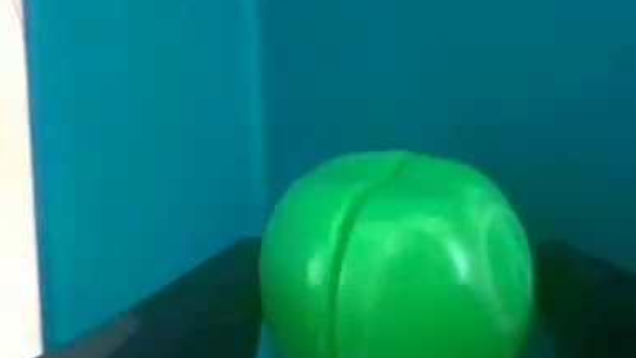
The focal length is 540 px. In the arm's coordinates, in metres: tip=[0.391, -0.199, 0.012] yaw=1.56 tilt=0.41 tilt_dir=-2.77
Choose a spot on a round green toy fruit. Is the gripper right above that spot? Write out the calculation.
Round green toy fruit: at (395, 300)
Spot straight below the gripper: (391, 272)
Error right in the picture ≈ 0.002 m
Error up in the picture ≈ 0.000 m
Picture right, in the arm's axes = (cos(yaw), sin(yaw)) = (cos(1.56), sin(1.56)) = (0.011, 1.000)
Picture up, in the arm's axes = (-sin(yaw), cos(yaw)) = (-1.000, 0.011)
Move = error right · picture right + error up · picture up = 0.002 · (0.011, 1.000) + 0.000 · (-1.000, 0.011) = (0.000, 0.002) m
Target = tip + move = (0.391, -0.199) + (0.000, 0.002) = (0.391, -0.197) m
Distance to move = √(0.000² + 0.002²) = 0.002 m
Lined up (within 0.02 m)? 0.002 < 0.02, so yes
